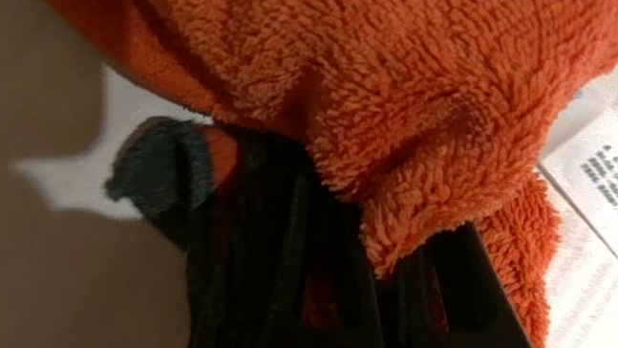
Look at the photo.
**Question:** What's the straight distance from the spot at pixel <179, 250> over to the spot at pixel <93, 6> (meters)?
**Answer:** 0.050 m or so.

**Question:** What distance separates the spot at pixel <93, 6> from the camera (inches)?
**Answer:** Roughly 4.4 in.

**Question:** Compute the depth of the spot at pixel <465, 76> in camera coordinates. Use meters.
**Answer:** Close to 0.099 m.

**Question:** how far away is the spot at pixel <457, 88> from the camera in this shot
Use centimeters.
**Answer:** I'd estimate 9.9 cm.

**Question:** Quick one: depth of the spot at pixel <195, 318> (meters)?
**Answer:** About 0.122 m.

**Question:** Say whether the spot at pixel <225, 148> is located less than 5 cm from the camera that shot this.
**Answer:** no

